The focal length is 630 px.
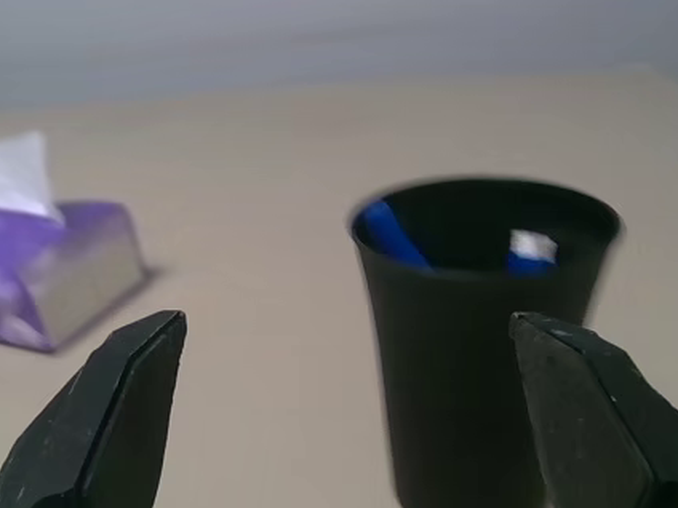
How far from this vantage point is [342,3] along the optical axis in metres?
1.41

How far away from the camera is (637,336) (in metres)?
0.34

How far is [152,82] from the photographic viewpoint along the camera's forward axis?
1.51 metres

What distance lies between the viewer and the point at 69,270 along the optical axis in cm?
36.7

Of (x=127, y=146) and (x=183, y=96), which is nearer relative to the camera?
(x=127, y=146)

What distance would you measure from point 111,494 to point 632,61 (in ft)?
5.13

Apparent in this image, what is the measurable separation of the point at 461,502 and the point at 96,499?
169 millimetres

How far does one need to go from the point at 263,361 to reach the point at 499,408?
169mm

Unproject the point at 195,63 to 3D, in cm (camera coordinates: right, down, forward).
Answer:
(-33.9, -45.4, 148.1)

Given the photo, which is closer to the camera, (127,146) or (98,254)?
(98,254)

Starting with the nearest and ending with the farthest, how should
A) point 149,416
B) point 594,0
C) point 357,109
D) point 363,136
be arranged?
point 149,416, point 363,136, point 357,109, point 594,0

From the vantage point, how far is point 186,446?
28.0 centimetres

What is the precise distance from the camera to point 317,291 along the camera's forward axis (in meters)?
0.41

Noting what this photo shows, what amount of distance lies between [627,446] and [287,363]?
0.26 meters

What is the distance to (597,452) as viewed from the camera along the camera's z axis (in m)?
0.09

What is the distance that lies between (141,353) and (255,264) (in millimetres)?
354

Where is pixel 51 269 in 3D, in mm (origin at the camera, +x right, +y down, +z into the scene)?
(-168, 9, 355)

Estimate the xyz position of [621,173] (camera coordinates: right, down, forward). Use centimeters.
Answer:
(24.9, -7.1, 58.1)

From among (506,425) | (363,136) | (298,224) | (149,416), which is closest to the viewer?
(149,416)

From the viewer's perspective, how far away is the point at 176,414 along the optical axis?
302 millimetres

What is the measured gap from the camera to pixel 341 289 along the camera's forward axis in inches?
16.21

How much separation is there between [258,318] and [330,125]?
1.624 ft
